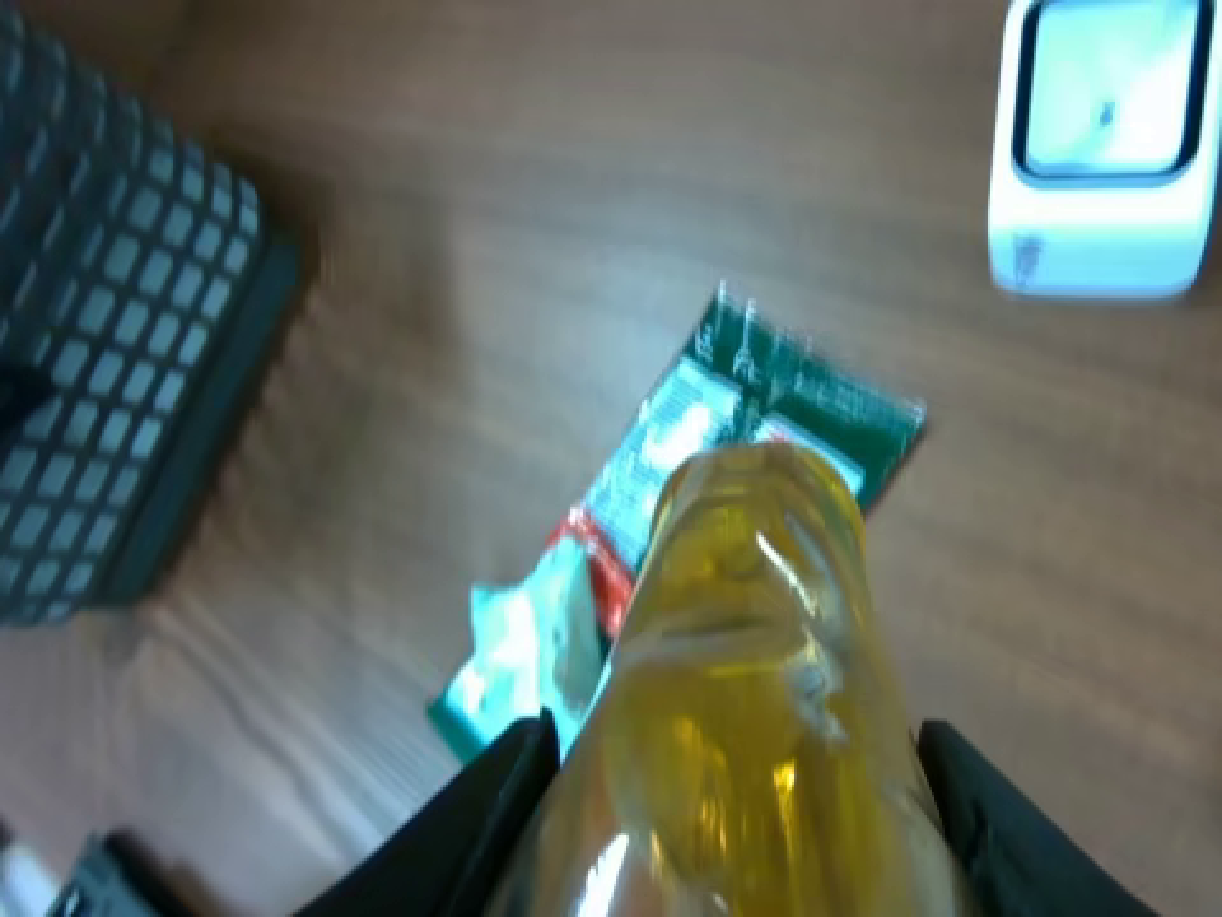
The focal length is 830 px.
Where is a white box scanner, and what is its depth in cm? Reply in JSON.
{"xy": [1113, 80], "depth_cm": 33.8}
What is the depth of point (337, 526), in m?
0.547
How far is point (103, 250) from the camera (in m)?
0.503
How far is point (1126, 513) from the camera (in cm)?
37.0
